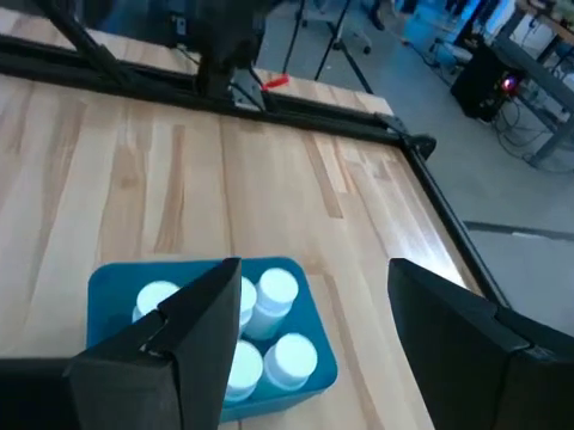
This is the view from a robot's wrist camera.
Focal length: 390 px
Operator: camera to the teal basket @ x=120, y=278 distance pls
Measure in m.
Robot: It's roughly 0.321 meters from the lens.
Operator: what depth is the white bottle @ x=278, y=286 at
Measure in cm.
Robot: 34.3 centimeters or so.
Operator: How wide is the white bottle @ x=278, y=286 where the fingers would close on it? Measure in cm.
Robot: Probably around 2.9 centimeters.
